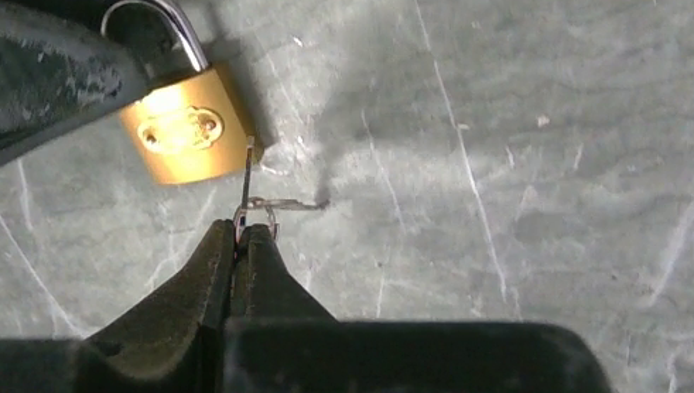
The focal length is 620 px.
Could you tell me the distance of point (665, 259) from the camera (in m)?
0.156

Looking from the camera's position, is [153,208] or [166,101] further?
[153,208]

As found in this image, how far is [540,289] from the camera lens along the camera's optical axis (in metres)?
0.172

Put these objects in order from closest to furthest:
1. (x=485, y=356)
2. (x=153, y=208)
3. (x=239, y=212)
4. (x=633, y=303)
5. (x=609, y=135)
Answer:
(x=485, y=356)
(x=609, y=135)
(x=633, y=303)
(x=239, y=212)
(x=153, y=208)

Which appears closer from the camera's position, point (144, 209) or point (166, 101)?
point (166, 101)

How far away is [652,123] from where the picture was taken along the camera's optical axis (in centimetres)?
13.9

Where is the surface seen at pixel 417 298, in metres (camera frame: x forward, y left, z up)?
(0.190, -0.020, -0.030)

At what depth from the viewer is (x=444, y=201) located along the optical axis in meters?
0.168

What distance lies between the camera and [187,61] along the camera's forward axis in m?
0.169

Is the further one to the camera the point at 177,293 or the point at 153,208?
the point at 153,208

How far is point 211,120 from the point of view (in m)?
0.167

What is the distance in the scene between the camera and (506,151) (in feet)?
0.507

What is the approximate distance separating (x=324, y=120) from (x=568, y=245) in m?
0.070

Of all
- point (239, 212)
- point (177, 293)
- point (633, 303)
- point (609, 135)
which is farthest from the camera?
point (239, 212)

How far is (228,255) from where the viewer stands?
11.5cm

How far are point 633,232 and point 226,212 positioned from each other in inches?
4.58

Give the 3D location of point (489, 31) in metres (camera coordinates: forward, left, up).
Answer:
(0.141, -0.032, 0.037)

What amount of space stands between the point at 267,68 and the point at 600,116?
0.082 metres

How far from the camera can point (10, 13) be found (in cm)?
12.3

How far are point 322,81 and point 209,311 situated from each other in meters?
0.089

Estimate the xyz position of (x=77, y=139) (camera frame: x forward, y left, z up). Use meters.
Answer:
(0.209, 0.097, 0.020)

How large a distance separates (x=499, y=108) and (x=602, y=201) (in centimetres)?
3.3

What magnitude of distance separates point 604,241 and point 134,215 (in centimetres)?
15.2
